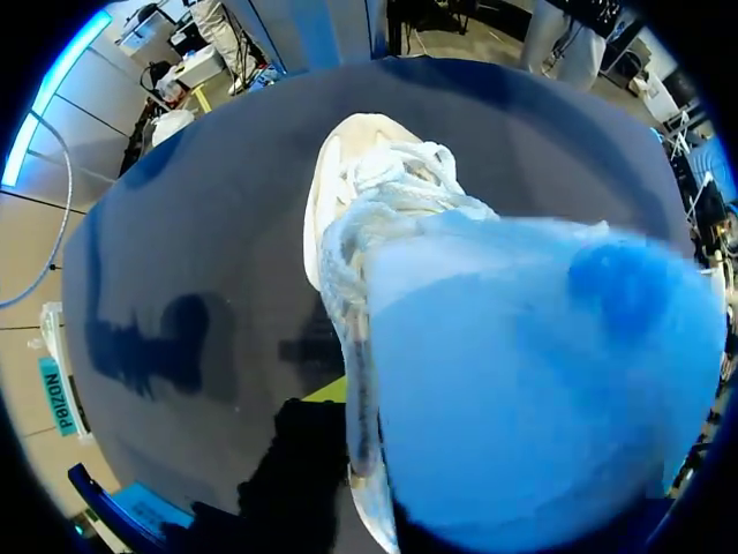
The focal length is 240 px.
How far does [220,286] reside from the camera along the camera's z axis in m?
0.198

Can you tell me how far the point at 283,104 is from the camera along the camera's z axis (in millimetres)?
202

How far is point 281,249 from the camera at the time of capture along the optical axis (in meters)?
0.194

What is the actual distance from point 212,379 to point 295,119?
0.275 meters

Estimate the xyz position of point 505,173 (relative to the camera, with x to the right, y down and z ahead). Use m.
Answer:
(0.126, -0.099, 0.180)

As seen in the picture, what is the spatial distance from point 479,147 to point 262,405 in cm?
31.2

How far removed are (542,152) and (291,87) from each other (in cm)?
28.4

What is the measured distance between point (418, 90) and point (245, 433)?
1.291 ft

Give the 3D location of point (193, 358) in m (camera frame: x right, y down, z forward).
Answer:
(-0.182, 0.079, 0.199)

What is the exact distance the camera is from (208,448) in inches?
7.67

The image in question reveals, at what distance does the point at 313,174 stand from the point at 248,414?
0.763ft

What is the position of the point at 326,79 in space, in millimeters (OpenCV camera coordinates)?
(-45, -226, 199)

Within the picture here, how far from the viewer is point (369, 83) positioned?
194 millimetres

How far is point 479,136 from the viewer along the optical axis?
183 mm

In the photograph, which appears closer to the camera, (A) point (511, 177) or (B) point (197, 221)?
(A) point (511, 177)

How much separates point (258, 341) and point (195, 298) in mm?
86

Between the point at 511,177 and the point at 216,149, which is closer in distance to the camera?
the point at 511,177

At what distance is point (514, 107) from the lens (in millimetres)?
180

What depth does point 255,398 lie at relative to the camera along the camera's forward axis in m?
0.191

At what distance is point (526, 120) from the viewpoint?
17.9cm
